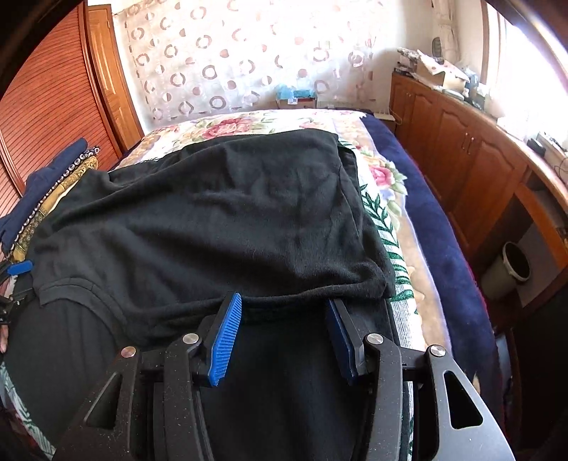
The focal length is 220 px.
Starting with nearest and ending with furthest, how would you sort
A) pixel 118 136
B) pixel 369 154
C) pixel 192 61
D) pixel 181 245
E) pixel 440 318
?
pixel 181 245
pixel 440 318
pixel 369 154
pixel 118 136
pixel 192 61

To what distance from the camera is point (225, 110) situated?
1.700 metres

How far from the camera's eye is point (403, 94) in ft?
4.103

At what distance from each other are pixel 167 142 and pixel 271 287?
4.030ft

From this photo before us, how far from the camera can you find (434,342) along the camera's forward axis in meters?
0.306

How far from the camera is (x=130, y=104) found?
1.455 m

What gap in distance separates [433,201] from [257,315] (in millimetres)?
680

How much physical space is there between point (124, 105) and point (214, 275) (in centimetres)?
230.9

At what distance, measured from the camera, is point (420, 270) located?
16.76 inches

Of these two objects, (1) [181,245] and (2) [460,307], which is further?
(2) [460,307]

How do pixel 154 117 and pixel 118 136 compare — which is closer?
pixel 118 136

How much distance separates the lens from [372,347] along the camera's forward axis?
0.069 meters

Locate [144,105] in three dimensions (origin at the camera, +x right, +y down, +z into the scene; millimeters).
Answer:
(-1376, -1348, 1562)

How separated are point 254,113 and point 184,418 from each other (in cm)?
140.1

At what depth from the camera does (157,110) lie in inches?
64.40

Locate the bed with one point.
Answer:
(383, 220)

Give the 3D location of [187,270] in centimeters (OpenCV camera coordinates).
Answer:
(-6.7, 2.0, 14.6)

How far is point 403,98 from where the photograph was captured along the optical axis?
4.155ft
